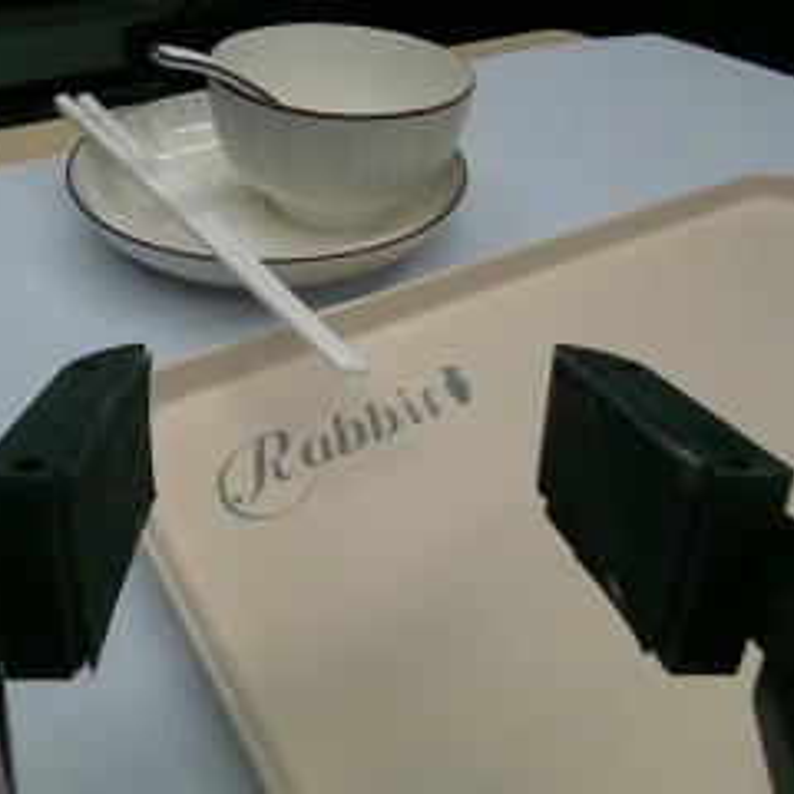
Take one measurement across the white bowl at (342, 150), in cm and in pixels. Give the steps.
Real span ~ 10.0 cm
Edge pixels: (216, 113), (459, 140)
Apparent span = sqrt((459 - 216)**2 + (140 - 113)**2) = 244 px
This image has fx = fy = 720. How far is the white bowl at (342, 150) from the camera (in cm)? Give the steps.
Distance from the camera = focal length * real span / apparent span = 720 * 10.0 / 244 = 29.5 cm
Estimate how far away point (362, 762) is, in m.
0.17
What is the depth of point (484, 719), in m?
0.17
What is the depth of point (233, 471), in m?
0.23
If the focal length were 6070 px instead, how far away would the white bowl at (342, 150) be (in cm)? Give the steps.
Distance from the camera = focal length * real span / apparent span = 6070 * 10.0 / 244 = 248.8 cm
